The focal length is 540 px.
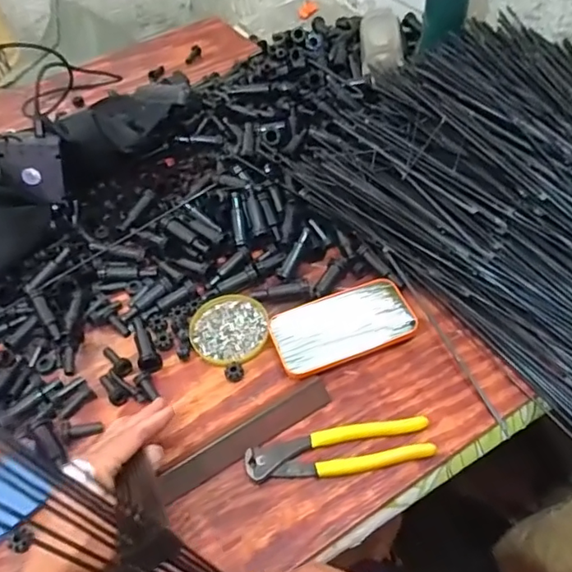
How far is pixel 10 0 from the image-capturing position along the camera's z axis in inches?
62.13

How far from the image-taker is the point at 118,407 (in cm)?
54.6

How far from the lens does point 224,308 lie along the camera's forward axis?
605mm

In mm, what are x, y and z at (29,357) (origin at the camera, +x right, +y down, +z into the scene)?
(-272, 76, 576)

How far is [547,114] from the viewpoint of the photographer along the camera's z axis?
0.629 m

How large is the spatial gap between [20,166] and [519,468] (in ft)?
3.499

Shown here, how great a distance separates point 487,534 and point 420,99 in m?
0.926

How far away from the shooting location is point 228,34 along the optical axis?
102.8cm

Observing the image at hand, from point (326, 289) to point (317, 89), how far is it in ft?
1.107

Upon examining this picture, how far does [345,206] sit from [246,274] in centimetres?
14.8

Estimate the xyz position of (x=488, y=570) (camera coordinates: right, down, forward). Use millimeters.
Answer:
(421, 592, 1129)

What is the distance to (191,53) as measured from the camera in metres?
0.982

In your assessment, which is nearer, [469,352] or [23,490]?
[23,490]

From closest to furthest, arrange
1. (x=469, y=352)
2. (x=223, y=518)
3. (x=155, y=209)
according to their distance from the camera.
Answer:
(x=223, y=518)
(x=469, y=352)
(x=155, y=209)

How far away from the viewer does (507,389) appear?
0.524m

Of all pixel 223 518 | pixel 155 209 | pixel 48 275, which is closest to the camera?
pixel 223 518

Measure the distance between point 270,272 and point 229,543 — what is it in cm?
28.3

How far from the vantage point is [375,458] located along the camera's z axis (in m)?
0.475

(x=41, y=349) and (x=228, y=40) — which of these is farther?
(x=228, y=40)

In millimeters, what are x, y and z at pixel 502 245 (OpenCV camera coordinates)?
(237, -45, 595)

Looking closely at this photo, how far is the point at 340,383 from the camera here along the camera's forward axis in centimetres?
53.8

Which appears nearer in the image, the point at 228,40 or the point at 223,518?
the point at 223,518

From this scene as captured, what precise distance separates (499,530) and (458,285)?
800 millimetres
